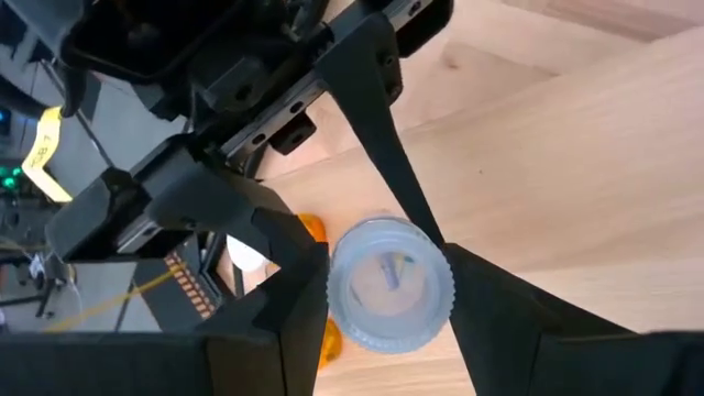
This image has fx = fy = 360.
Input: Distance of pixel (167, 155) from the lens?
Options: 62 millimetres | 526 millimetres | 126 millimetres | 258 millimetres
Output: 126 millimetres
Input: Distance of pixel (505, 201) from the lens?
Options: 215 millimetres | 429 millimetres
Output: 215 millimetres
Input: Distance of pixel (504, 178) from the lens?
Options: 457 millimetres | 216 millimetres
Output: 216 millimetres
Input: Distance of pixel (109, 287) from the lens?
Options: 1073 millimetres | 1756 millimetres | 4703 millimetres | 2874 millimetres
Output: 2874 millimetres
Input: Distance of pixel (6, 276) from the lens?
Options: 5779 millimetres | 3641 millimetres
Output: 3641 millimetres
